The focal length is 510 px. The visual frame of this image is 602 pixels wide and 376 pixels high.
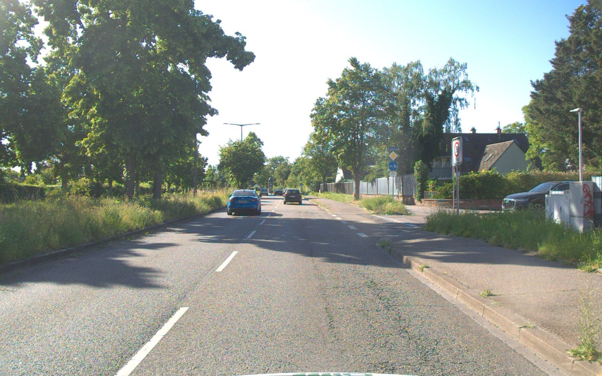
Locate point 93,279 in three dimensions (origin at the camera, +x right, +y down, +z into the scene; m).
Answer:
(-3.74, 1.60, 8.94)

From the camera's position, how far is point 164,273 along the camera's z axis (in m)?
9.51

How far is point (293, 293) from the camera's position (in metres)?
7.61

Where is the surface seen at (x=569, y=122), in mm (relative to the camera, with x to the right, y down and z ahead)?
(21615, -4893, 41565)

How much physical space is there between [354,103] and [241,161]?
35.8 m

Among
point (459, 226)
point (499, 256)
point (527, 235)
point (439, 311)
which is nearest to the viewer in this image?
point (439, 311)

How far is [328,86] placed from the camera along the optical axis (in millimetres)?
43017

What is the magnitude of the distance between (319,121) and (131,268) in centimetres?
3206

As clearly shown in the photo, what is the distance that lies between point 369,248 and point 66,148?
135ft

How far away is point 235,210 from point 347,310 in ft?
70.5

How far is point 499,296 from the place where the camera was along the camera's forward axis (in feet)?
22.0

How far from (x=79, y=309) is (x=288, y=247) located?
7.37m

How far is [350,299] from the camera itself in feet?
23.5

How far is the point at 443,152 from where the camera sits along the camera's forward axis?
62366 millimetres

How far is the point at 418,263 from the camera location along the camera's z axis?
387 inches

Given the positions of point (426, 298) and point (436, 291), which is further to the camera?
point (436, 291)

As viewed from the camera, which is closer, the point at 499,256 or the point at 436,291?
the point at 436,291

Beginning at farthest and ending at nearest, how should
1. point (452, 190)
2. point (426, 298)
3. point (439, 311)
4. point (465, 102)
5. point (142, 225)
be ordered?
point (465, 102) → point (452, 190) → point (142, 225) → point (426, 298) → point (439, 311)

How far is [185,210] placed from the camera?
84.3 feet

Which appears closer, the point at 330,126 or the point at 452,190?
the point at 452,190

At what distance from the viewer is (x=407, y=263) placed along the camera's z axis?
10.7 metres

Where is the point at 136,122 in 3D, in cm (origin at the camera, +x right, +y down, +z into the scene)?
(-738, -261, 2200)

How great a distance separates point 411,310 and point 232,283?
322 centimetres
